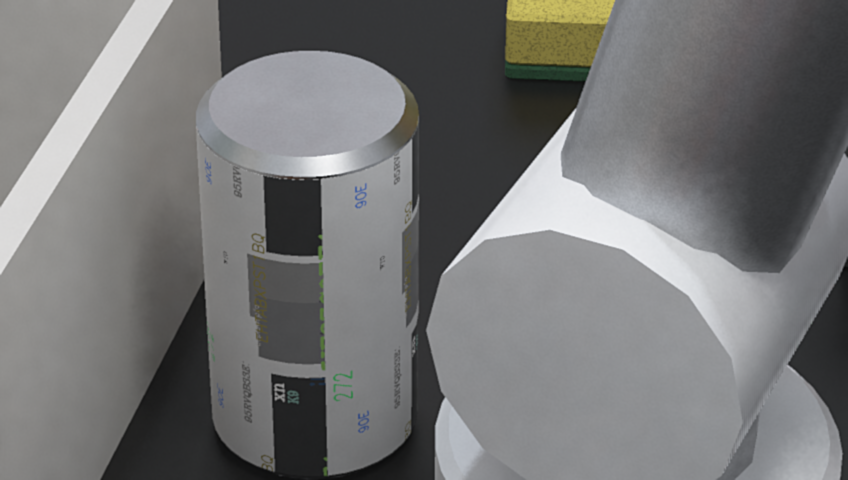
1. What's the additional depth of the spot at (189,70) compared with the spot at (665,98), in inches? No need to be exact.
7 inches
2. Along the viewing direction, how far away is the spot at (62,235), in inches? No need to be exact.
29 inches
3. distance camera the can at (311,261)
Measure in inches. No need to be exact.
29 inches
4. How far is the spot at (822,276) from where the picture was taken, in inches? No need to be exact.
28 inches
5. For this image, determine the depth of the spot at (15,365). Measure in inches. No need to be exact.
28 inches
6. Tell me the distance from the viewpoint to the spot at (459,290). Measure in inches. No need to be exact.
27 inches
